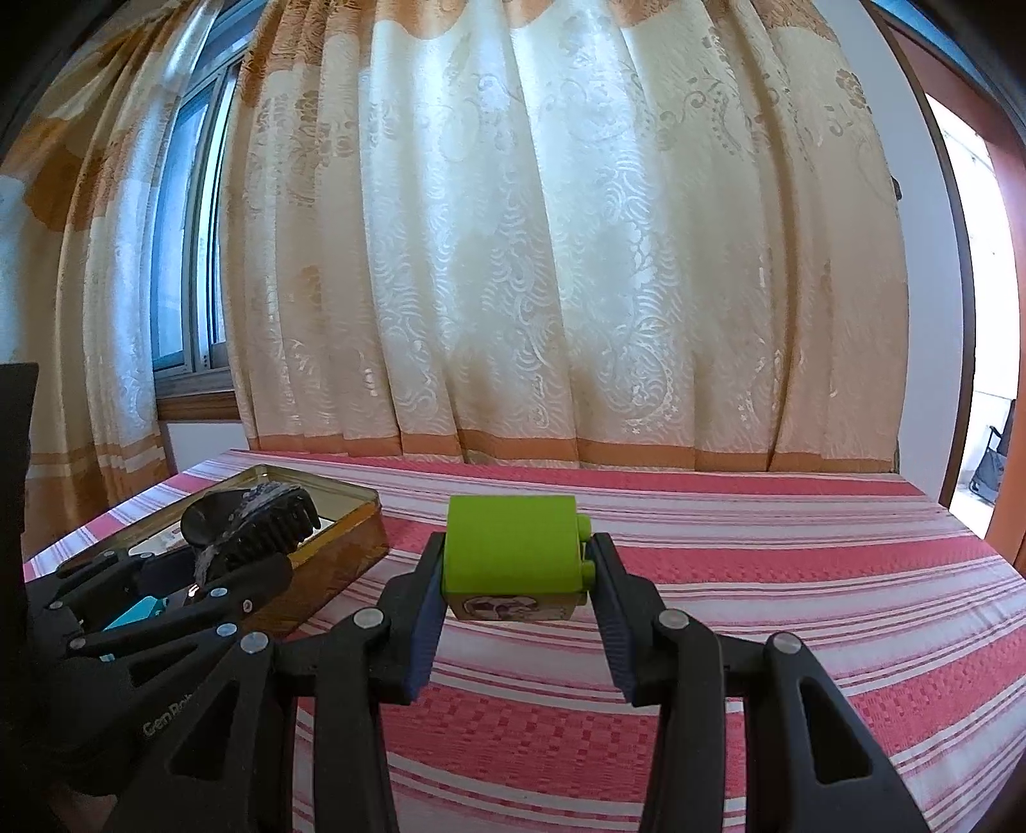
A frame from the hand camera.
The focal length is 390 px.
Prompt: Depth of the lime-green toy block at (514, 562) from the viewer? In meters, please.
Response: 0.103

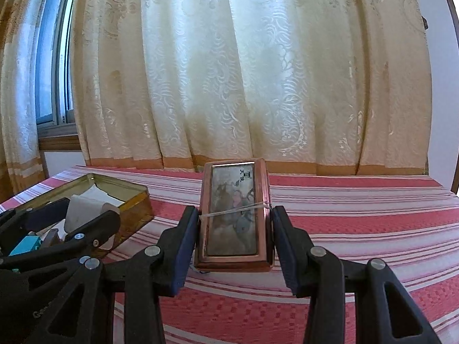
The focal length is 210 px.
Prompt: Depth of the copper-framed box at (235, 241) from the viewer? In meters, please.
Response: 0.104

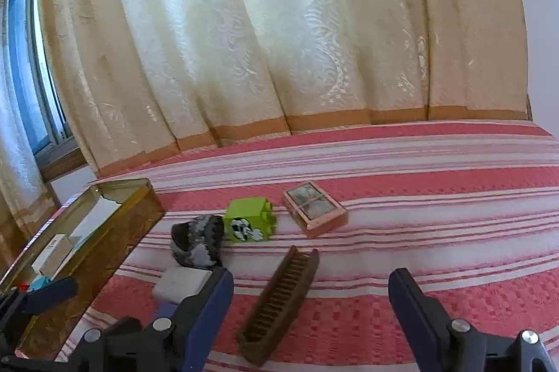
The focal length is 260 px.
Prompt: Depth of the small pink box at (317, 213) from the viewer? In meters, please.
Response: 0.239

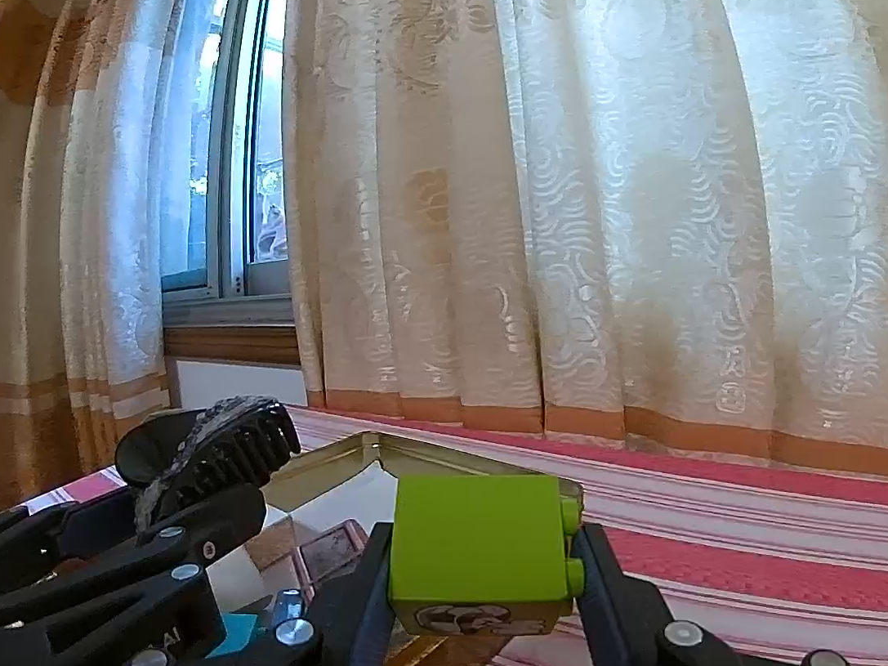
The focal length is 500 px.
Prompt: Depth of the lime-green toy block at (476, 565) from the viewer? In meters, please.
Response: 0.102

